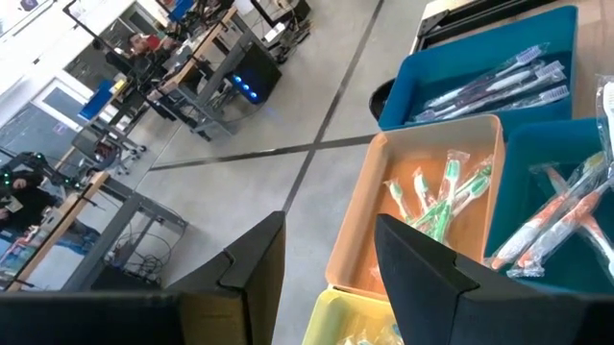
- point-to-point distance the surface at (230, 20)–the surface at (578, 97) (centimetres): 388
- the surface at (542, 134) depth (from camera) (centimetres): 35
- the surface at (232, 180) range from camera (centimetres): 295
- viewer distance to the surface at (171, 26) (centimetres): 397
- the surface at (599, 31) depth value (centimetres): 44
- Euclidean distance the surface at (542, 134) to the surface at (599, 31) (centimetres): 24
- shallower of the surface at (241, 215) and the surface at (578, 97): surface at (578, 97)
